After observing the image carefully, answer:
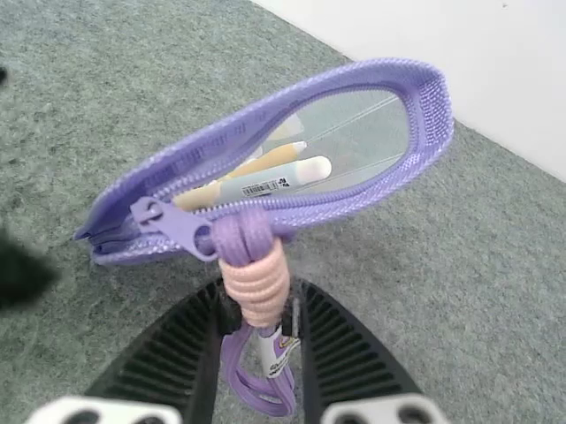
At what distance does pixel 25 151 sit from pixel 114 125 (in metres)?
0.067

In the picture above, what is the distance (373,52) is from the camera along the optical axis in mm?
478

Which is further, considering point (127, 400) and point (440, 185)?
point (440, 185)

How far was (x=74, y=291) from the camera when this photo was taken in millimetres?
256

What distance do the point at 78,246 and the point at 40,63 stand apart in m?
0.175

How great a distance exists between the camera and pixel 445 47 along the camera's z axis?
446 mm

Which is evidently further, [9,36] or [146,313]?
[9,36]

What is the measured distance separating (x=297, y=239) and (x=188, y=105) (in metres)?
0.160

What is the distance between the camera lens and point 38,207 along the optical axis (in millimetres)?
275

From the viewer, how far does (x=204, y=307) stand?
0.347ft

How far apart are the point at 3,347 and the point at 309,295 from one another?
0.690ft

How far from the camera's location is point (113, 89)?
0.346 metres

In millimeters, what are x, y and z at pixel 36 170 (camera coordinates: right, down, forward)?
(-182, -31, 287)

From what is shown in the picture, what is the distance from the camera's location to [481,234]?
0.408 meters

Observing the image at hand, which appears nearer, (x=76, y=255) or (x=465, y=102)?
(x=76, y=255)

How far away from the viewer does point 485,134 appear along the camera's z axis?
0.501 metres

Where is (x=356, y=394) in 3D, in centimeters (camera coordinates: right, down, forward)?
(1.3, 3.7, 8.1)

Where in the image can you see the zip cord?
(253, 264)
